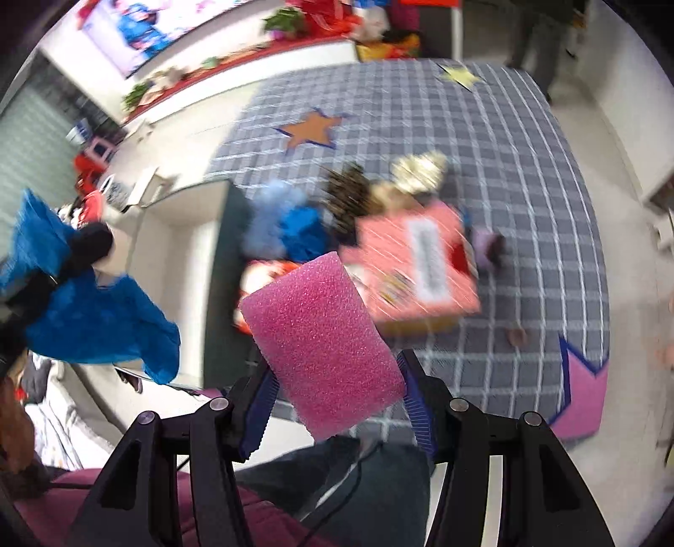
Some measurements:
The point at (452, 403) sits 7.6 cm from the camera.
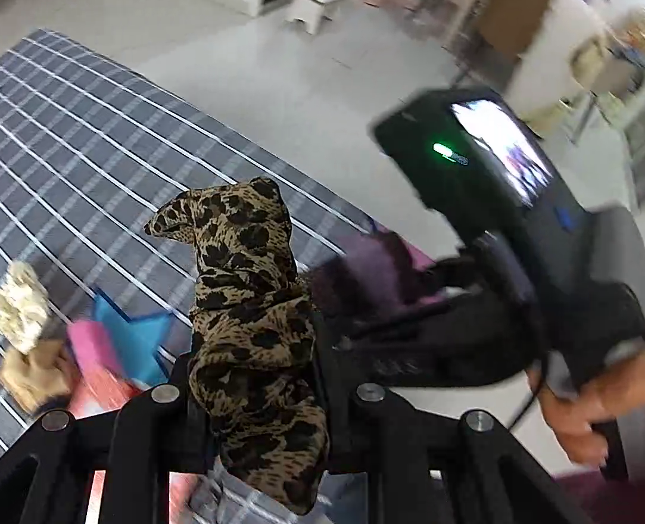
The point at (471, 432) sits 7.0 cm from the camera.
